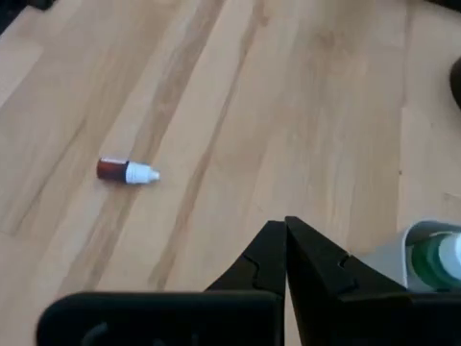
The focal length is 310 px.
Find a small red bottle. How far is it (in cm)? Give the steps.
Location: (128, 172)
Edge pixels: (96, 167), (159, 176)
Apparent span = √((159 − 96)² + (176 − 167)²) = 64 px
Actual span ≈ 4.9 cm
Distance from the camera = focal length × actual span ÷ apparent span = 310 × 4.9 ÷ 64 = 23.7 cm
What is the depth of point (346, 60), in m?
0.366
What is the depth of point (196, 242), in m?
0.253
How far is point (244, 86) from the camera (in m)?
0.324
